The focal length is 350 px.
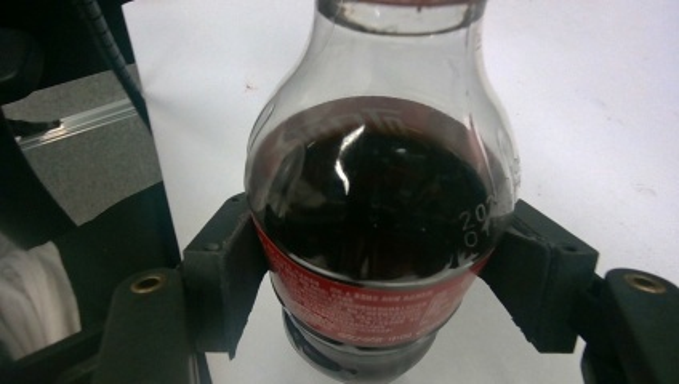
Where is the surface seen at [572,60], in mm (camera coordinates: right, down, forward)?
(190, -107, 281)

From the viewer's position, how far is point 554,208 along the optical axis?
0.209m

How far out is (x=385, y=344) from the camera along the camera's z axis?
0.283ft

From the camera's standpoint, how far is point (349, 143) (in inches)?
2.66

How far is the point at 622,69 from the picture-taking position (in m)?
0.271

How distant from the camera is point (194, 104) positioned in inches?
11.15

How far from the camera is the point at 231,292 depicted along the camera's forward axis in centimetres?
7.4

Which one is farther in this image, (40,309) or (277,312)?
(40,309)

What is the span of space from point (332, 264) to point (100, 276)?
0.962ft

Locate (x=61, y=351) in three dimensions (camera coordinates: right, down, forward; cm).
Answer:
(-5.1, 2.9, 6.4)

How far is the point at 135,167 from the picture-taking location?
1132mm

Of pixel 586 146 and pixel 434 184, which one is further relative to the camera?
pixel 586 146

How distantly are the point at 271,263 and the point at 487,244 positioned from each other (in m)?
0.050

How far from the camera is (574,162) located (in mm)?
227

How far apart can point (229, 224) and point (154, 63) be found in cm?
30.3

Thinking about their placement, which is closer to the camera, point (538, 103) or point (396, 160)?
point (396, 160)

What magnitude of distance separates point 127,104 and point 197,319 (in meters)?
1.495
